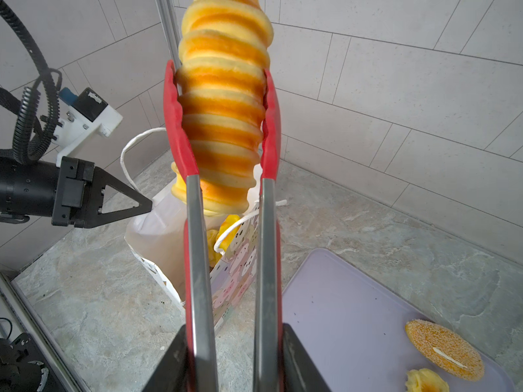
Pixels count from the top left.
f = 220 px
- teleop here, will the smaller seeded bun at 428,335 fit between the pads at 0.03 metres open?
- no
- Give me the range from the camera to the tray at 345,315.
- roughly 0.451 metres
